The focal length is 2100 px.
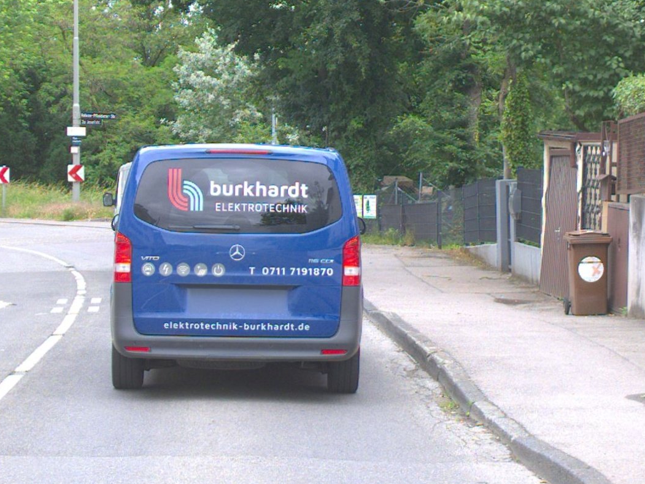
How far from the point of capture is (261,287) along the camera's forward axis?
48.0 feet

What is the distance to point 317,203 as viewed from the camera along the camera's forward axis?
14.9 metres

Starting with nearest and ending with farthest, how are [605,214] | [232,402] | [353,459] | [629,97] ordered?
[353,459] → [232,402] → [605,214] → [629,97]

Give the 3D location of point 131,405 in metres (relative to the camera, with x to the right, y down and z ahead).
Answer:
(-1.35, 1.14, 14.77)

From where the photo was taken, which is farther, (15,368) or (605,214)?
(605,214)

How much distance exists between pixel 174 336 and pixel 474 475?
363 cm

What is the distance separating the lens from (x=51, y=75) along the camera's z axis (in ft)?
243

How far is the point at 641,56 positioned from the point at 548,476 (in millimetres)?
17177

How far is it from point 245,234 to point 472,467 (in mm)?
3312

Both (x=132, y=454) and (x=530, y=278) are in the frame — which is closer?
(x=132, y=454)

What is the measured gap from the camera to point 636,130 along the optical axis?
78.7ft

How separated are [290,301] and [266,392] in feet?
4.69

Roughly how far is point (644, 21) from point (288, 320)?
1453cm

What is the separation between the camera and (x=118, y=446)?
1252 cm

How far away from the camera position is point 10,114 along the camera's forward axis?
74114 mm

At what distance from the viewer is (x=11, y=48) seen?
7306 cm

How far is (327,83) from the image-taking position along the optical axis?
46.7 meters

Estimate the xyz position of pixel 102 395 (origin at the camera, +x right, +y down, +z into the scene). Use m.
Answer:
(-1.60, 1.11, 15.31)

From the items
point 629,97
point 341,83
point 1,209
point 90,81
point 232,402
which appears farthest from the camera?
point 90,81

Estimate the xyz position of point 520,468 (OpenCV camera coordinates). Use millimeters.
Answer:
(1119, 1269, 11922)

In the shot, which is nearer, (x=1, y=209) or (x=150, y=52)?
(x=1, y=209)

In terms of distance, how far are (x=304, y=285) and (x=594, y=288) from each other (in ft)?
29.7

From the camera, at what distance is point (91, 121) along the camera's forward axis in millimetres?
73141
